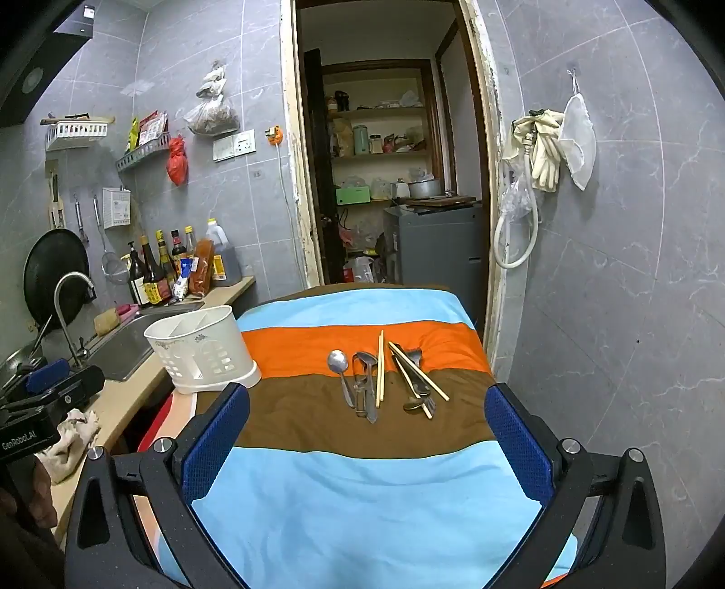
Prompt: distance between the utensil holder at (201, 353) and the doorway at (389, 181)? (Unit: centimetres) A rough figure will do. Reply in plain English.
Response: Straight-line distance, the utensil holder at (201, 353) to the doorway at (389, 181): 211 cm.

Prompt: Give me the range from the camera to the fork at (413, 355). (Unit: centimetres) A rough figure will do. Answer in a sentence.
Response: The camera sees the fork at (413, 355) at a depth of 45 cm.

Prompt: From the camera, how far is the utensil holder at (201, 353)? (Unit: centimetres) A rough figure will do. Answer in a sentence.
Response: The utensil holder at (201, 353) is at a depth of 37 cm.

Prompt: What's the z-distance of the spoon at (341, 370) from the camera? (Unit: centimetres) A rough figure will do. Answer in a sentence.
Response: The spoon at (341, 370) is at a depth of 44 cm.

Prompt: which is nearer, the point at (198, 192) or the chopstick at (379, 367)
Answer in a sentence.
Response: Between the point at (198, 192) and the chopstick at (379, 367), the one closer to the camera is the chopstick at (379, 367).

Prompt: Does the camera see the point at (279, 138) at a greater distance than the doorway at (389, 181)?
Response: No.

